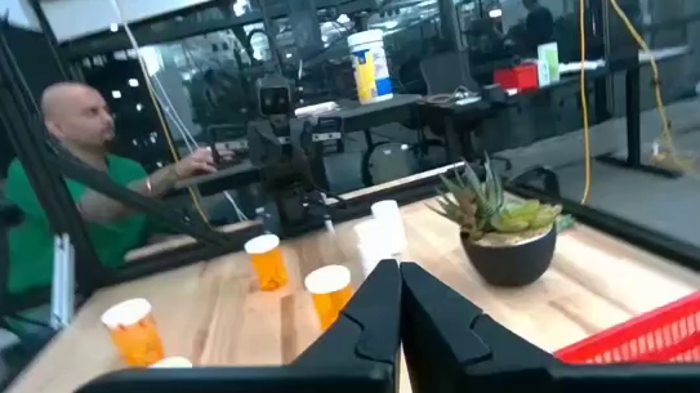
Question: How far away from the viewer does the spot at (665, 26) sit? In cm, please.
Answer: about 375.1 cm

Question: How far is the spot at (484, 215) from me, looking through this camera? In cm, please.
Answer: about 44.6 cm

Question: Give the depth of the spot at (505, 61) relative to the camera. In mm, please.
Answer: about 3604 mm

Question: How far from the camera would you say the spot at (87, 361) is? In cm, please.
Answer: about 50.3 cm

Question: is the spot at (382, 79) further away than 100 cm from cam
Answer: yes

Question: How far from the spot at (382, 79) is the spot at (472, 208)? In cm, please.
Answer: about 92.2 cm

